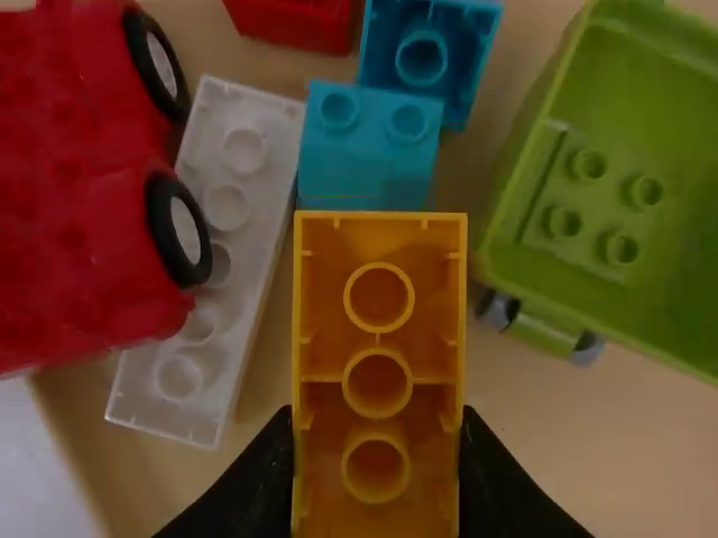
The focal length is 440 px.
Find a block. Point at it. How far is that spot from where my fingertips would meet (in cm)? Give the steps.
Where the fingertips would meet: pixel (370, 432), depth: about 9.5 cm
Block: pixel (377, 322), depth: about 8.4 cm
Ahead = object depth - fingertip depth = 8.4 - 9.5 = -1.1 cm
Right of the fingertips: about 0.1 cm
Down from the fingertips: about -2.5 cm
Distance = sqrt(ahead^2 + right^2 + down^2) = sqrt((-1.1)^2 + 0.1^2 + (-2.5)^2) = 2.7 cm
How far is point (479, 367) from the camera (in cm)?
13.2
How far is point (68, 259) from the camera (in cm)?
9.7
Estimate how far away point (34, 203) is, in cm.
9.8
